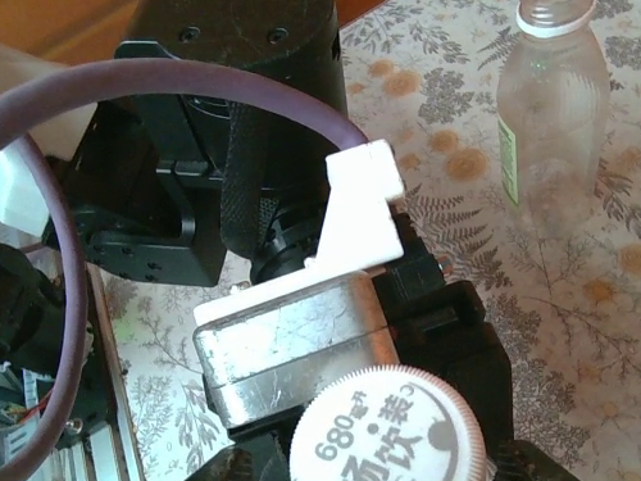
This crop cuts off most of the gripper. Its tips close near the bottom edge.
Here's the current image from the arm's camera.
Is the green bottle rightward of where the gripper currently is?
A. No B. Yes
B. Yes
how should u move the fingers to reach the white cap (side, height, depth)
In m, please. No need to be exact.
Right 0.00 m; up 0.02 m; back 0.02 m.
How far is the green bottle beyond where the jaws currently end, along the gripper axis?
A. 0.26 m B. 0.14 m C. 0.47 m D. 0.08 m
A. 0.26 m
